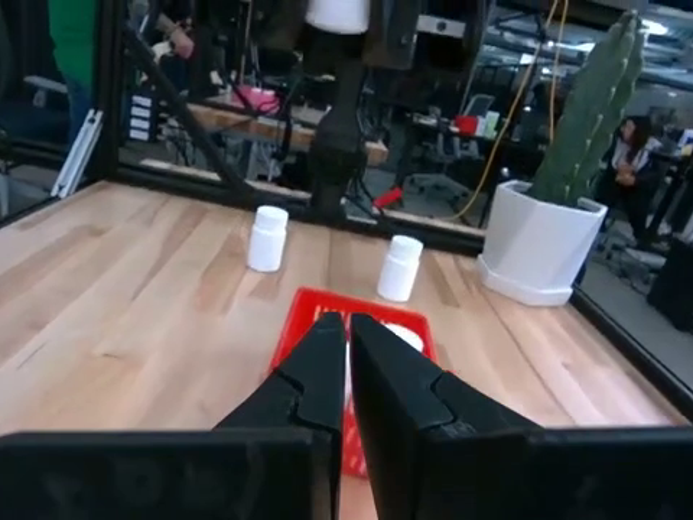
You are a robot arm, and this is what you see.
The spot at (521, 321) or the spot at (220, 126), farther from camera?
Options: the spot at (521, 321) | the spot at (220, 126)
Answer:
the spot at (220, 126)
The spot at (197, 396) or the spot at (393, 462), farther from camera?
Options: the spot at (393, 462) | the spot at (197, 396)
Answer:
the spot at (197, 396)
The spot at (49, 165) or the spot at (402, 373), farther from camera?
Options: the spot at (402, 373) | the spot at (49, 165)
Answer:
the spot at (49, 165)
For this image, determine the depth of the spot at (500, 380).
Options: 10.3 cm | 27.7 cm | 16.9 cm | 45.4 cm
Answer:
45.4 cm
